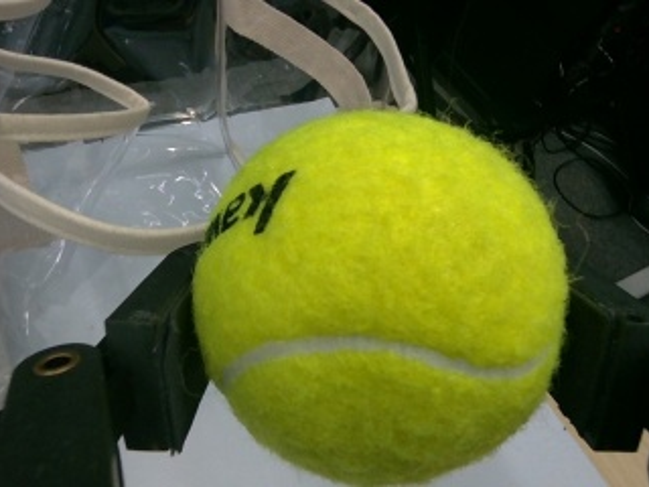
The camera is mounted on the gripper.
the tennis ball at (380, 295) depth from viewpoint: 56 mm.
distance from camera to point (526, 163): 1520 mm.
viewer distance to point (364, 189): 60 mm.
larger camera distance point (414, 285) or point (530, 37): Point (530, 37).
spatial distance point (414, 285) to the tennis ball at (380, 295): 5 mm.
